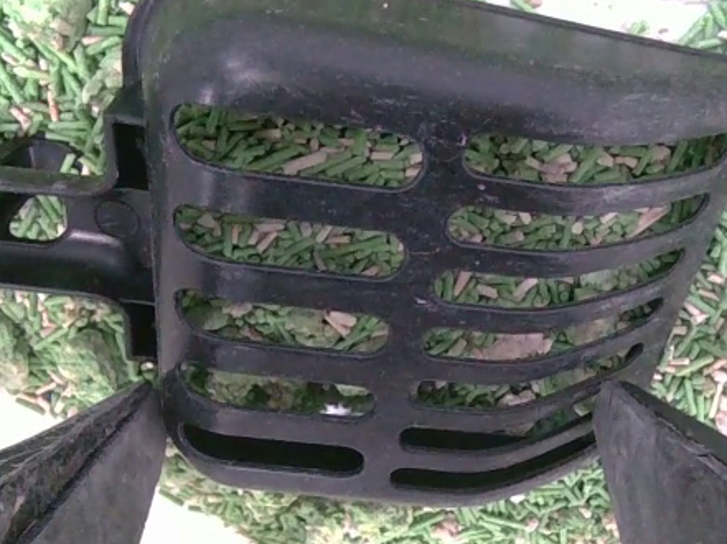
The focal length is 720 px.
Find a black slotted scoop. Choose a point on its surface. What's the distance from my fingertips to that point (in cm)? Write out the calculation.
Where the fingertips would meet: pixel (384, 391), depth ≈ 14.9 cm
Black slotted scoop: pixel (266, 37), depth ≈ 9.4 cm
Forward = object depth − fingertip depth = 9.4 − 14.9 = -5.5 cm
Right of the fingertips ≈ -1.4 cm
Down from the fingertips ≈ -5.4 cm
Total distance = √(forward² + right² + down²) = √((-5.5)² + (-1.4)² + (-5.4)²) = 7.8 cm
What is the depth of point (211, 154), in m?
0.126
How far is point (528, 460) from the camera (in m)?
0.145
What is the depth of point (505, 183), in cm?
10.5
